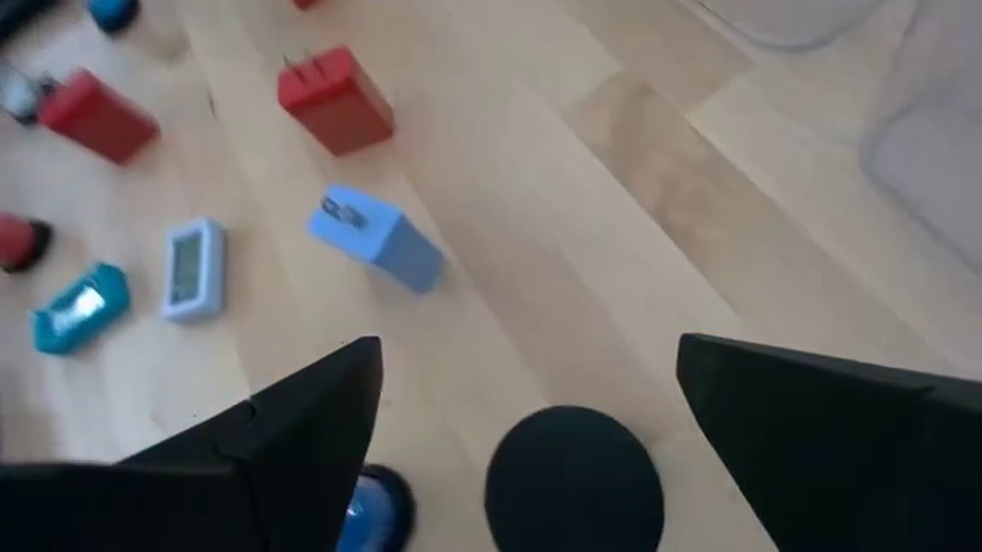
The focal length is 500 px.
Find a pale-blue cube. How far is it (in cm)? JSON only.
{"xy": [356, 221], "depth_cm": 23.0}
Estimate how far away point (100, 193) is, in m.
0.39
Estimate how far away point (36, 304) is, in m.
0.37
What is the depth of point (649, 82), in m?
0.28
